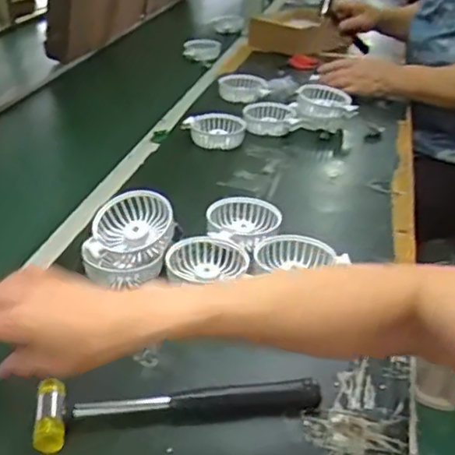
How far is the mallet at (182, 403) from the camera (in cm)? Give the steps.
Edge pixels: (35, 408), (318, 406)
Actual size ≈ 23.8 cm
Size in the image = sqrt((318 - 35)^2 + (408 - 406)^2) = 283 px
Focal length ≈ 600 px
Distance = focal length * actual size / size in the image = 600 * 23.8 / 283 = 50.5 cm
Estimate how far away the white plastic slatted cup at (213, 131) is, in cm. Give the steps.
Edge pixels: (181, 128), (246, 130)
Actual size ≈ 11.2 cm
Size in the image = sqrt((246 - 181)^2 + (130 - 128)^2) = 65 px
Distance = focal length * actual size / size in the image = 600 * 11.2 / 65 = 103.4 cm
